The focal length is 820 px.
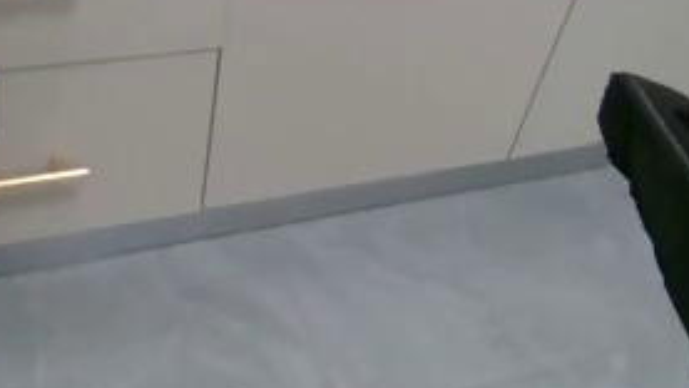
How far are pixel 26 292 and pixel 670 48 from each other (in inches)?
32.22

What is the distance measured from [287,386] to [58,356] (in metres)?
0.231

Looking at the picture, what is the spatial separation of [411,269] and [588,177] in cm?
33.2

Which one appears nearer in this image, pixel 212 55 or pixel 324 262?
pixel 212 55

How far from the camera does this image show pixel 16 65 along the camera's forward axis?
0.636 meters

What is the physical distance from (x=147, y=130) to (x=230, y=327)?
245mm

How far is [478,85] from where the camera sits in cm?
93.0

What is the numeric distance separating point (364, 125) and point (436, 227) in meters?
0.221

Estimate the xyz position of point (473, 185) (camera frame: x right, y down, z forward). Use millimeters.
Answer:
(168, -14, 1122)

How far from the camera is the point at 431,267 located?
39.72 inches

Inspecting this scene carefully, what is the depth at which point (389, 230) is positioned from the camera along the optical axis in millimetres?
1033

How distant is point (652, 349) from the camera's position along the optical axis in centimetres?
102.6

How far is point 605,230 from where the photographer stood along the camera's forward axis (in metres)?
1.125

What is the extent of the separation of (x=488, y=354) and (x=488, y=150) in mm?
246

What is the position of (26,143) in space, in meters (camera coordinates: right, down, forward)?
(-0.284, -0.044, 0.695)

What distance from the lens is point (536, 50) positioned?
0.934 m

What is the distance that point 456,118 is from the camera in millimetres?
952

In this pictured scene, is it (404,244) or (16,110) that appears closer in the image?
(16,110)

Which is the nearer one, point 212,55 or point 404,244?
point 212,55

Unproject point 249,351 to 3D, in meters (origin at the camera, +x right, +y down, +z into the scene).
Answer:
(-0.101, 0.163, 0.860)

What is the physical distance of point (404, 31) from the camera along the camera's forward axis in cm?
81.7
